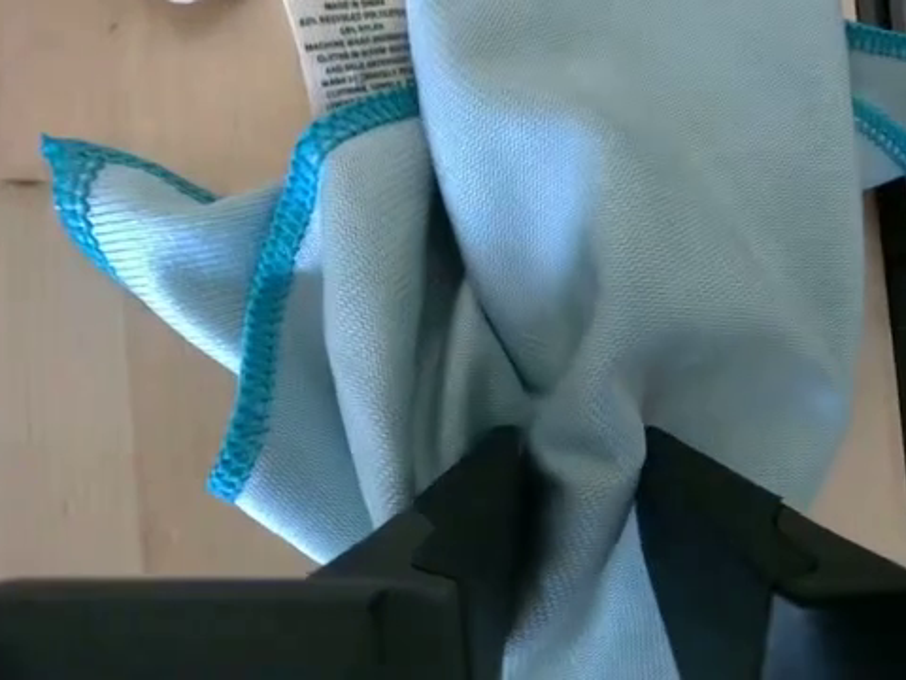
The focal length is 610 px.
Tell me whether the jaws would still fall short of the white tag at (357, 38) once pushed 0.01 meters along their axis. Return a boolean. True
Exercise: find the lateral displacement from the fingertips to the white tag at (357, 38). Measure in m. Left by 0.039 meters
My camera shows the white tag at (357, 38); should I move up or down in this frame to point straight at it? Up
